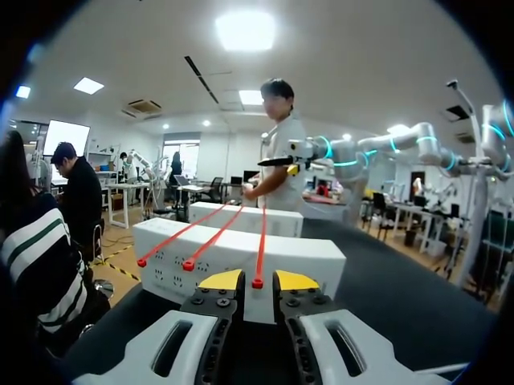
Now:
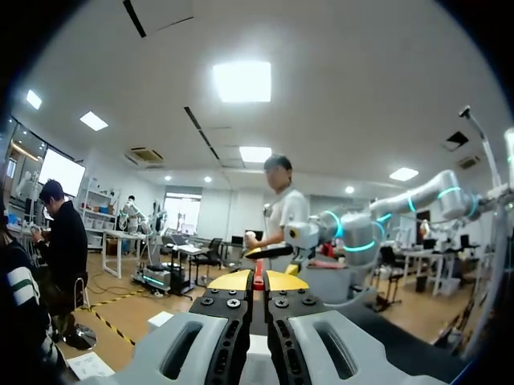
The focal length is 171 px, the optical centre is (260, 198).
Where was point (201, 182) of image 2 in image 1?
[200, 127]
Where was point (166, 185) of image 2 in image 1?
[164, 134]
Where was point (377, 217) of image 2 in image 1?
[364, 151]
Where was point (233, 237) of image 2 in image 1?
[232, 178]
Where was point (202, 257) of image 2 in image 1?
[204, 196]
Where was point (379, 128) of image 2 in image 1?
[378, 83]
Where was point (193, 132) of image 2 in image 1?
[193, 79]
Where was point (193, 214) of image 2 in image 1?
[191, 159]
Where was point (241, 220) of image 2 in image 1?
[240, 162]
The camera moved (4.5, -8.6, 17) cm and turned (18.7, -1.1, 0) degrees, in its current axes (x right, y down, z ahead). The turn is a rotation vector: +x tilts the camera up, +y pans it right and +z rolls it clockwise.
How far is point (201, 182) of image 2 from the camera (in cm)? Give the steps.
In image 1: (200, 127)
Lens distortion: too large to triangulate
Depth ~ 470.5 cm
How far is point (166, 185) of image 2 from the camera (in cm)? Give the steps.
In image 1: (164, 134)
Lens distortion: too large to triangulate
Depth ~ 496.1 cm
